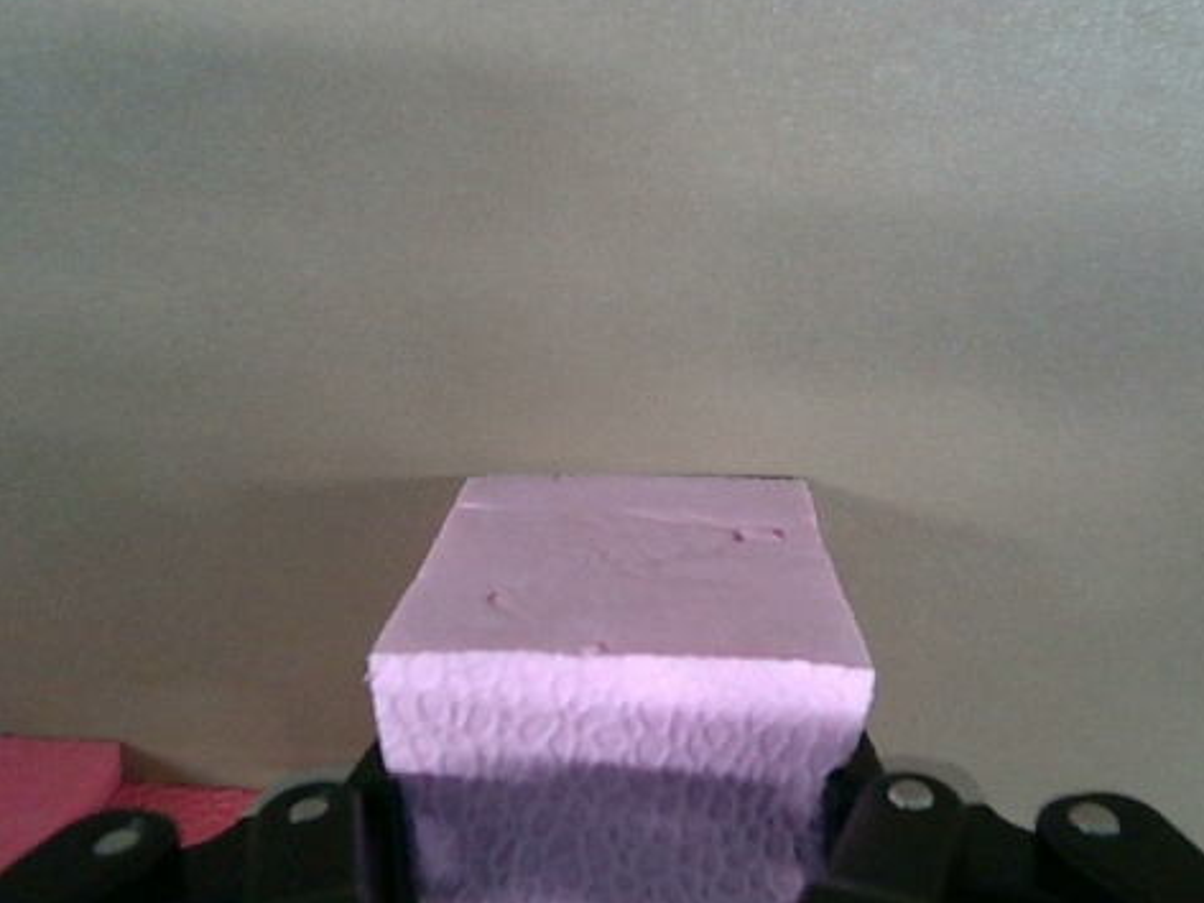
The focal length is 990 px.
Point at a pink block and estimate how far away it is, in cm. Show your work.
Position in the image: (621, 672)
Endpoints: (376, 711), (866, 711)
Apparent size = 866 - 376 = 490 px
Actual size ≈ 5.9 cm
Depth = focal length × actual size / apparent size = 990 × 5.9 / 490 = 11.9 cm
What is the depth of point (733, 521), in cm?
15.9
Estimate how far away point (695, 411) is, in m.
0.17
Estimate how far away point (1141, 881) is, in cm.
9.7
